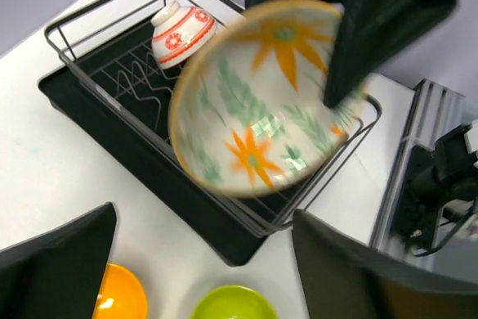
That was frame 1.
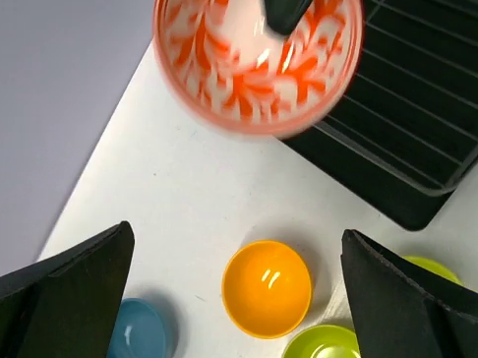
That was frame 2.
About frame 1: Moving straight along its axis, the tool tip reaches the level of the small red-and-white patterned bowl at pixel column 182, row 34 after 357mm.
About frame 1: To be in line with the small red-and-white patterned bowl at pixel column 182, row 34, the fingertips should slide 45mm left.
